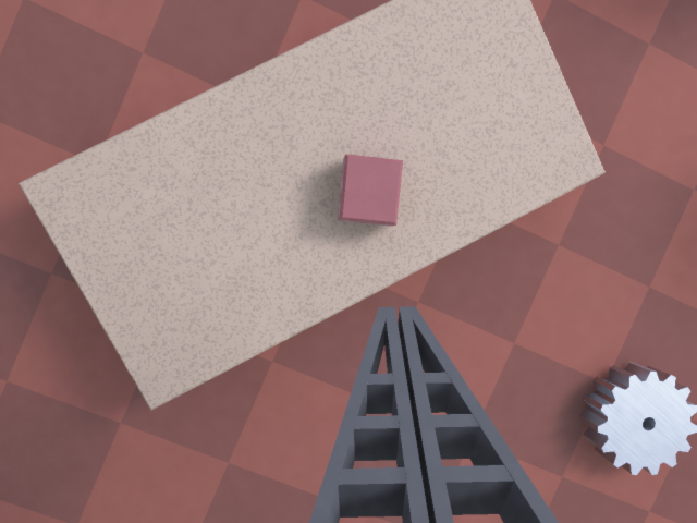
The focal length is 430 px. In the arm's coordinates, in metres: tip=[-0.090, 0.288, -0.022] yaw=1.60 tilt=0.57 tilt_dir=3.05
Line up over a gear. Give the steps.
Gear: at (638, 417)
Spot straight below the gripper: (358, 280)
Offset right in the picture ≈ 0.131 m
Offset up in the picture ≈ -0.069 m
Picture right, in the arm's axes = (cos(yaw), sin(yaw)) = (cos(1.60), sin(1.60)) = (-0.029, 1.000)
Picture up, in the arm's axes = (-sin(yaw), cos(yaw)) = (-1.000, -0.029)
Move = offset right × picture right + offset up × picture up = 0.131 × (-0.029, 1.000) + (-0.069) × (-1.000, -0.029) = (0.065, 0.133) m
Goal = tip + move = (-0.090, 0.288) + (0.065, 0.133) = (-0.025, 0.421) m
Length of the move = √(0.065² + 0.133²) = 0.148 m
Lined up before moving (within 0.02 m)? 0.148 ≥ 0.02, so no
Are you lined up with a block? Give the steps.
Block: at (369, 190)
Spot straight below the gripper: (358, 280)
Offset right in the picture ≈ 0.003 m
Offset up in the picture ≈ 0.034 m
Picture right, in the arm's axes = (cos(yaw), sin(yaw)) = (cos(1.60), sin(1.60)) = (-0.029, 1.000)
Picture up, in the arm's axes = (-sin(yaw), cos(yaw)) = (-1.000, -0.029)
Move = offset right × picture right + offset up × picture up = 0.003 × (-0.029, 1.000) + 0.034 × (-1.000, -0.029) = (-0.034, 0.002) m
Goal = tip + move = (-0.090, 0.288) + (-0.034, 0.002) = (-0.124, 0.290) m
Length of the move = √((-0.034)² + 0.002²) = 0.034 m
Lined up (within 0.02 m)? 0.034 ≥ 0.02, so no
